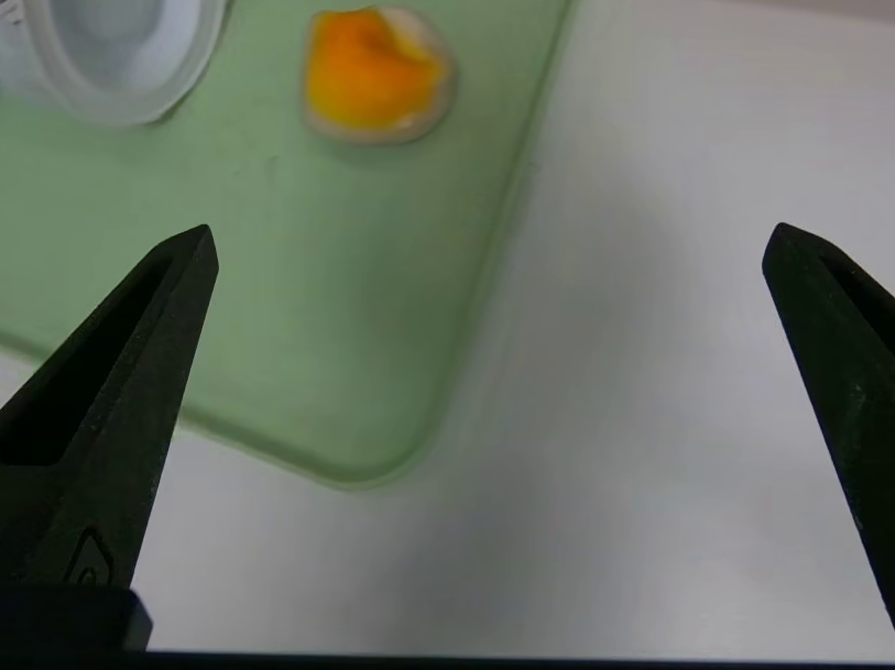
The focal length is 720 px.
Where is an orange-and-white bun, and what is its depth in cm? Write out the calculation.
Location: (379, 74)
Opposite edges: (305, 75), (456, 75)
Size in pixels = 456 − 305 = 151 px
Actual size ≈ 5.7 cm
Distance from the camera = focal length × actual size ÷ size in pixels = 720 × 5.7 ÷ 151 = 27.2 cm
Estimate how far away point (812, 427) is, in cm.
23.8
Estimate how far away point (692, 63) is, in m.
0.276
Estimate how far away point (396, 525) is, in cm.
26.3
